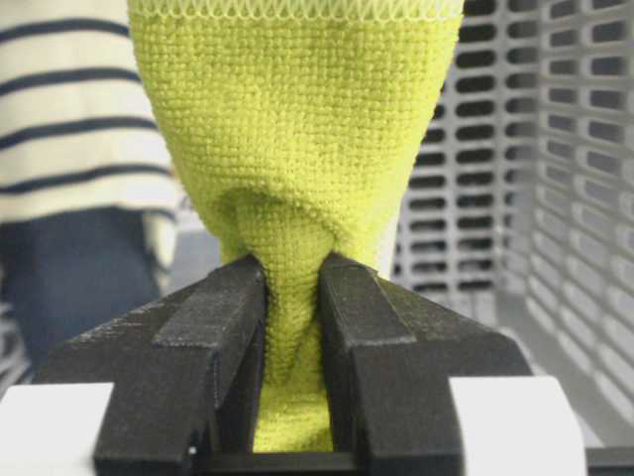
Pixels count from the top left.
Between the point at <52, 171> and the point at <490, 285>, the one lying at greater depth is the point at <490, 285>.
Between the point at <426, 249> and the point at <77, 108>, the one lying at greater depth is the point at <426, 249>.
Between the point at <459, 259> and the point at <101, 120>, the one lying at greater depth is the point at <459, 259>.
The distance from the camera to the point at <463, 116> is 15 inches.
